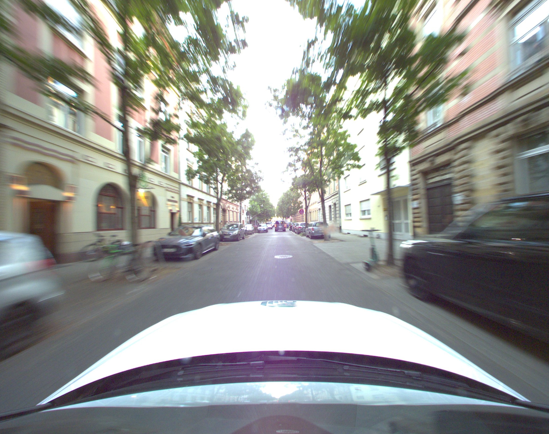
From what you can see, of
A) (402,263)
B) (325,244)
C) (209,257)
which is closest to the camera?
(402,263)

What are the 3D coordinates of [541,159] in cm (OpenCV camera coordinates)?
(766, -162, 623)

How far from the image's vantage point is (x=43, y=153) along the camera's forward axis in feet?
25.0

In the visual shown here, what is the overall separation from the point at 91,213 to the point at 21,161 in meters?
2.95

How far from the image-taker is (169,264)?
26.8 ft

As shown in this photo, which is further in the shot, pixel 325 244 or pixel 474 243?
pixel 325 244

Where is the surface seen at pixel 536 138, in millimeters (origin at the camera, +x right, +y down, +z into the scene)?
(7716, -2287, 6395)

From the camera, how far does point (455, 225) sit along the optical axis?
3.15 meters

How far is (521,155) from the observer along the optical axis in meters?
6.21

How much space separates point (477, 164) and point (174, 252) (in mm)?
11367

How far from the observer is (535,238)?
2.19m

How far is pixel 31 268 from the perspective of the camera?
2939 millimetres

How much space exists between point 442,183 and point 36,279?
12.5m

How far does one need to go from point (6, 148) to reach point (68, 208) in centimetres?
253

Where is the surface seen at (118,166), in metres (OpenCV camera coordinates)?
(-7.93, -2.51, 11.14)

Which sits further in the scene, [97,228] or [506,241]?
[97,228]

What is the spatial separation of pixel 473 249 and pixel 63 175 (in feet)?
39.9

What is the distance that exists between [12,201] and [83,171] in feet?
9.40

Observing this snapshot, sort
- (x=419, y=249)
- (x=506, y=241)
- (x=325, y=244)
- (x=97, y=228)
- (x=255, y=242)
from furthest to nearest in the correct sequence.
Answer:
(x=255, y=242), (x=325, y=244), (x=97, y=228), (x=419, y=249), (x=506, y=241)

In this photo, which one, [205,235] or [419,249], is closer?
[419,249]

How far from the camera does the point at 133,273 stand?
639 centimetres

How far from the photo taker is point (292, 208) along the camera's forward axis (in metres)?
51.7

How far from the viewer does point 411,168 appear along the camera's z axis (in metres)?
10.9
